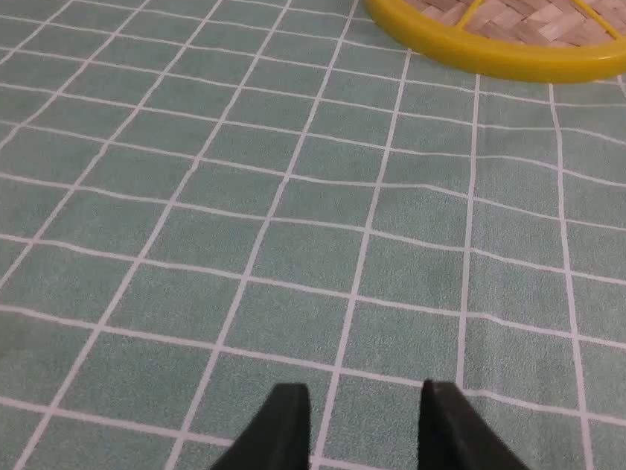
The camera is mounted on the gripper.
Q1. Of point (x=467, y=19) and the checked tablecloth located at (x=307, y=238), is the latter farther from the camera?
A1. Nope.

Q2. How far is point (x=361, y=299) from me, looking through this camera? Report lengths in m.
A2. Approx. 0.288 m.

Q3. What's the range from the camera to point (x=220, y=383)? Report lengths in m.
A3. Approx. 0.253 m.

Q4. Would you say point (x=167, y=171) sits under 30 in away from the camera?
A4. Yep.

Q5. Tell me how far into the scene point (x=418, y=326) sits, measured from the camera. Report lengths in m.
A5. Approx. 0.279 m.

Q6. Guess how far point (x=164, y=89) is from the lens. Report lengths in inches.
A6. Approx. 15.8 in.

